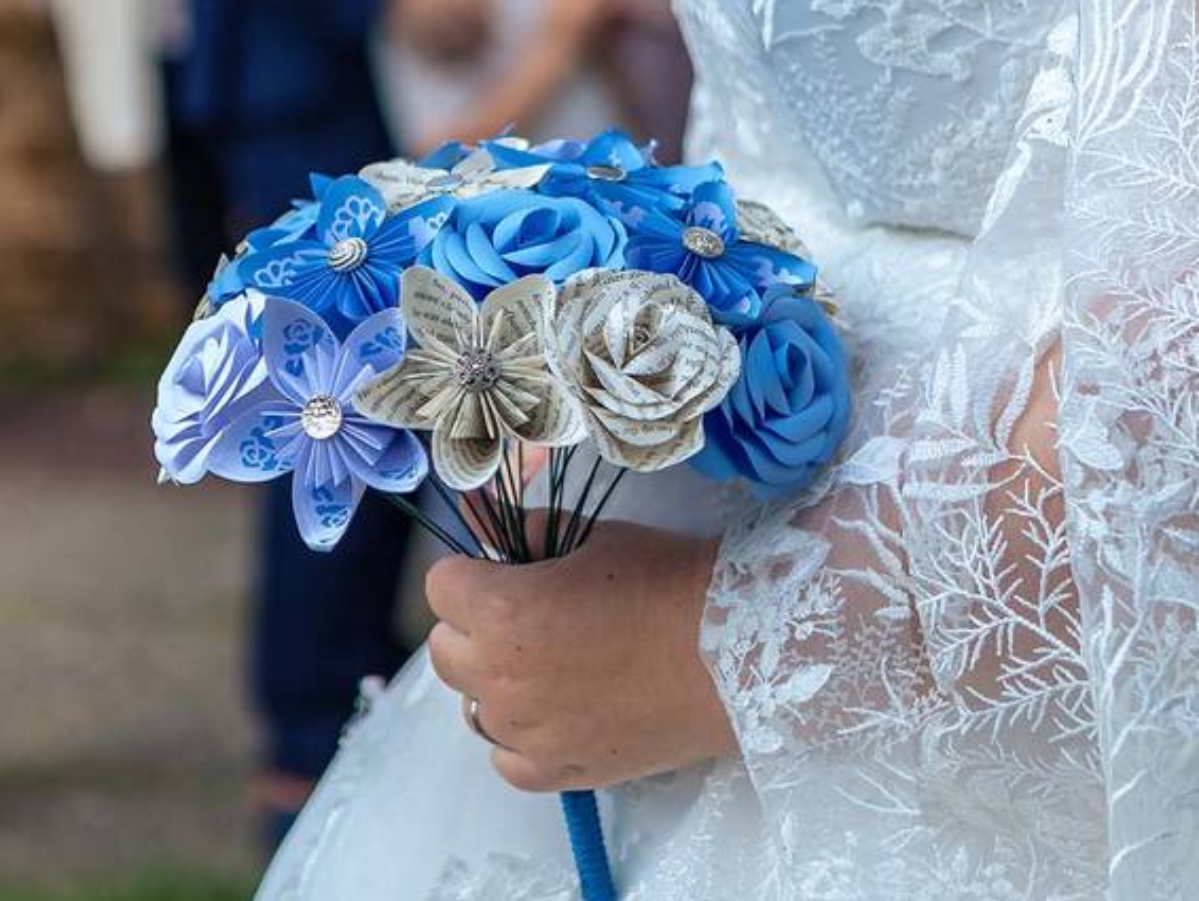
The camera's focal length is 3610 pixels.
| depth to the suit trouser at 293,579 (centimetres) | 433.0 |
